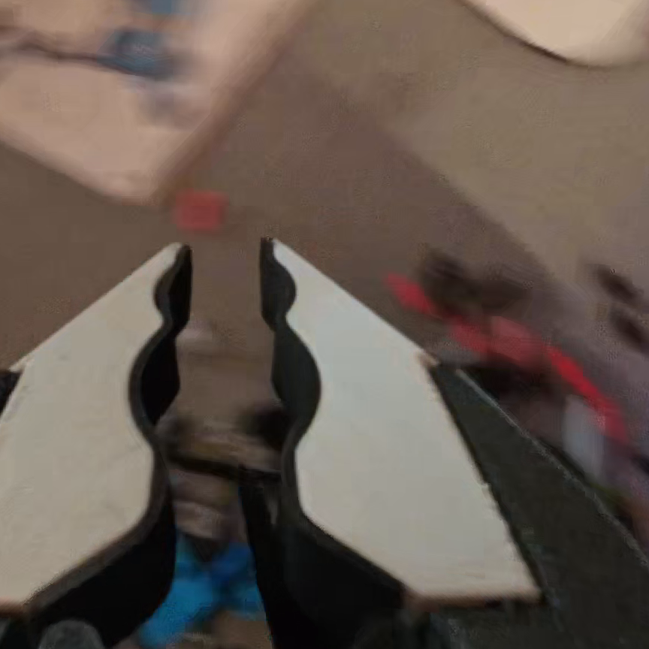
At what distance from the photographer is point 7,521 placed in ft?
0.218

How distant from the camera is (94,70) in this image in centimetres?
22.6

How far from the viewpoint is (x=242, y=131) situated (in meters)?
0.234

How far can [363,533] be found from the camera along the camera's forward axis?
7.2cm

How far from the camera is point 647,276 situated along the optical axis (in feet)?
0.809

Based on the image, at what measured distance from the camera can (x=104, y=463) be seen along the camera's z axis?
7.5 cm

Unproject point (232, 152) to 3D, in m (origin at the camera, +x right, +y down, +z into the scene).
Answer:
(-0.038, -0.067, 0.231)

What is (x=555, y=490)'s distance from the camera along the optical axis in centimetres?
8.0

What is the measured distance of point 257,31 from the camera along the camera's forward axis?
24.5 centimetres

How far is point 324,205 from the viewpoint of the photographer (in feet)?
0.759

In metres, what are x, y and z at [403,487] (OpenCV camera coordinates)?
(0.009, 0.020, 0.078)

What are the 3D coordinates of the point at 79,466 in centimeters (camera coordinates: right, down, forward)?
(-3.2, 1.8, 7.4)
